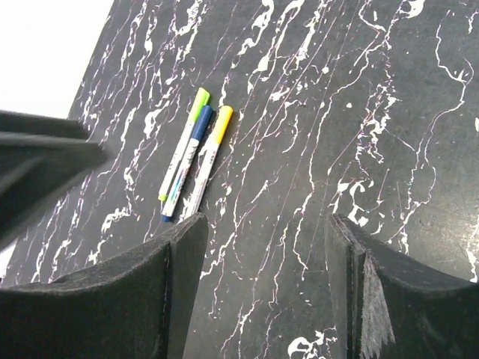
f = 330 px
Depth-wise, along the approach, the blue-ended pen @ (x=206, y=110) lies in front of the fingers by 21.9 cm.
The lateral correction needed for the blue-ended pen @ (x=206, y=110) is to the left.
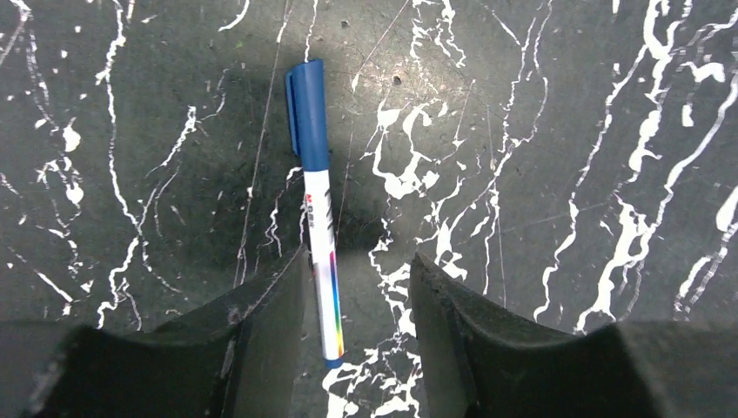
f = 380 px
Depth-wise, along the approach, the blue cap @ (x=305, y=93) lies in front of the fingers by 4.2 cm.
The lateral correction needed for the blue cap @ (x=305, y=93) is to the left.
